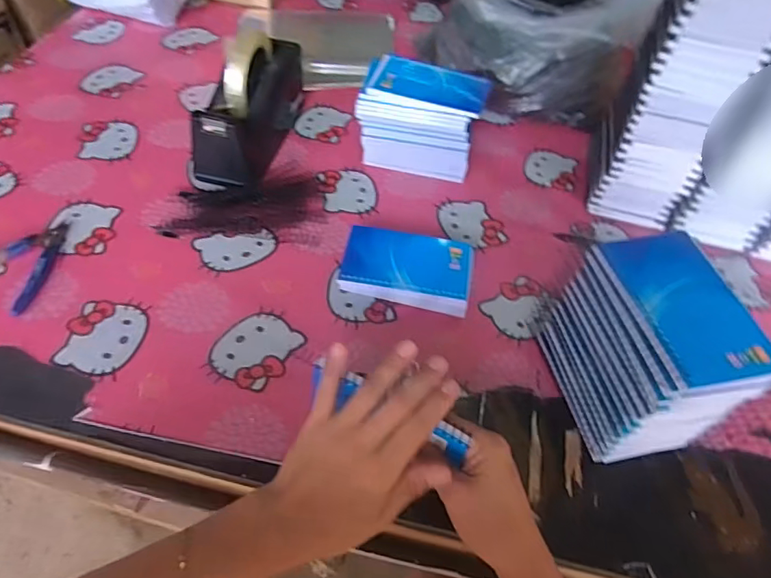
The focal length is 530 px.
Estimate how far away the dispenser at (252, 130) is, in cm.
65.3
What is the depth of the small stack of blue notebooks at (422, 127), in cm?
65.9
